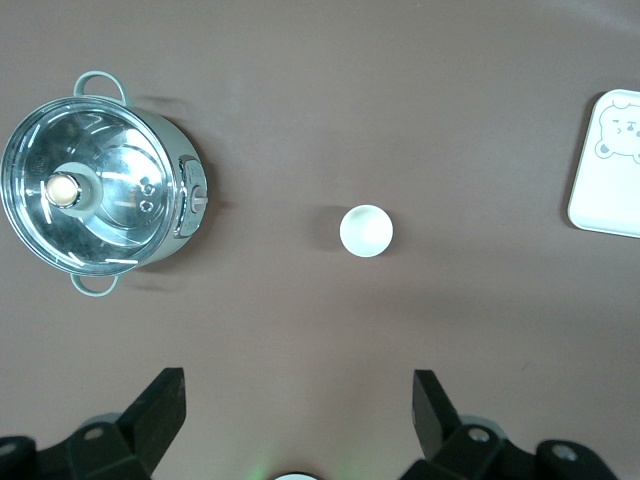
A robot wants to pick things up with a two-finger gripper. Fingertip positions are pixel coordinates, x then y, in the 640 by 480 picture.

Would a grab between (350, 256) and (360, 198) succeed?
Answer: Yes

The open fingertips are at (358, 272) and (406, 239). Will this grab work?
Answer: No

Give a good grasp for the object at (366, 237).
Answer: [[340, 244], [389, 212]]

